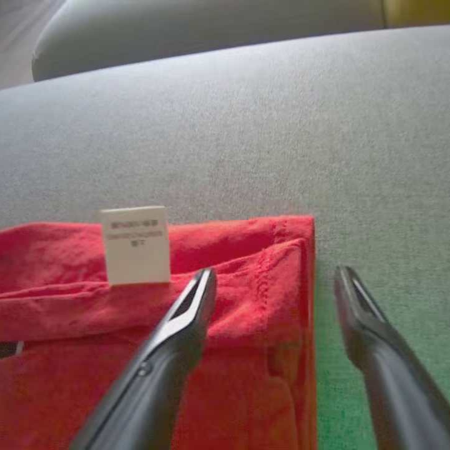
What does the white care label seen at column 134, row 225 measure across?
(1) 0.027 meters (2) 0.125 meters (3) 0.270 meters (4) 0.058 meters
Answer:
(1)
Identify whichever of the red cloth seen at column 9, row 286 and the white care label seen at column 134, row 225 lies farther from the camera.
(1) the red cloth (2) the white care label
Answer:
(1)
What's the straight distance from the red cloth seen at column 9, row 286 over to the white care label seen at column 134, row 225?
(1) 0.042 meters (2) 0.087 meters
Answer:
(2)
